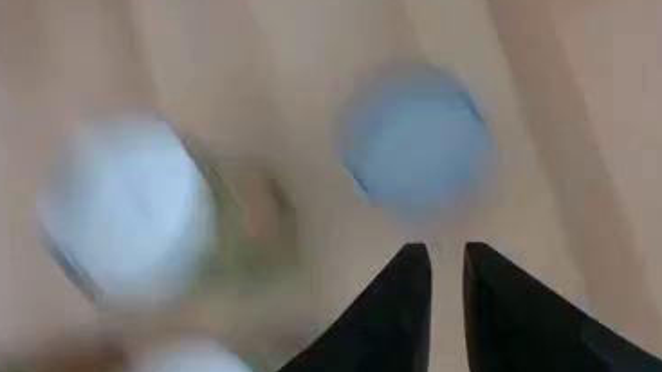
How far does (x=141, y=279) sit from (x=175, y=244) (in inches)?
0.72

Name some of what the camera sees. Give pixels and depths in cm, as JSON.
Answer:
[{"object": "pale-blue-topped can", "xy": [415, 161], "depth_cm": 25.0}]

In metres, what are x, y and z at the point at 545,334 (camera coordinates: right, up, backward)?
(0.026, -0.018, -0.068)

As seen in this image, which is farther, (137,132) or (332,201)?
(332,201)

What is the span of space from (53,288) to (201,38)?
0.191 meters

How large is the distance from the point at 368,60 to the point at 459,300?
13.5cm

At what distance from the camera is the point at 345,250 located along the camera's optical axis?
0.304 meters

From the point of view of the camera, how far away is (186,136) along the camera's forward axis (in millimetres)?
337

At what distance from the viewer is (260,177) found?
0.322 metres

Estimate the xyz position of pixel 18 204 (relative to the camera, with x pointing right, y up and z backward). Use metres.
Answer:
(-0.209, -0.012, -0.415)

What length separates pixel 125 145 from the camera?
239 mm

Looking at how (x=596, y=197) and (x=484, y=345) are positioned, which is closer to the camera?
(x=484, y=345)

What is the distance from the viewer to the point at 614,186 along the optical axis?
31.4cm

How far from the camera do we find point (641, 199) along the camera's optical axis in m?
0.309

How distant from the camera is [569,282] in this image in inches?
10.74

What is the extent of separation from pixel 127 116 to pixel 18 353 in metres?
0.166

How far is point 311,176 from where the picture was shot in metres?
0.315

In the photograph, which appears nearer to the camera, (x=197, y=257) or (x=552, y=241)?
(x=197, y=257)
